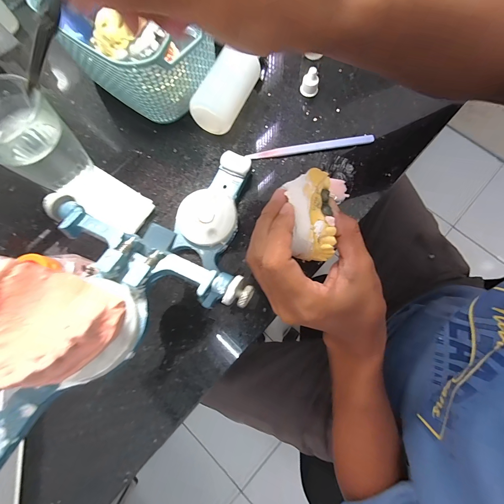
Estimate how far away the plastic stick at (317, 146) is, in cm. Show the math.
Edges: (247, 157), (375, 138)
Actual size ≈ 14.2 cm
Size in the image = √((375 - 247)² + (157 - 138)²) = 129 px
Focal length ≈ 270 px
Depth = focal length × actual size / size in the image = 270 × 14.2 / 129 = 29.7 cm
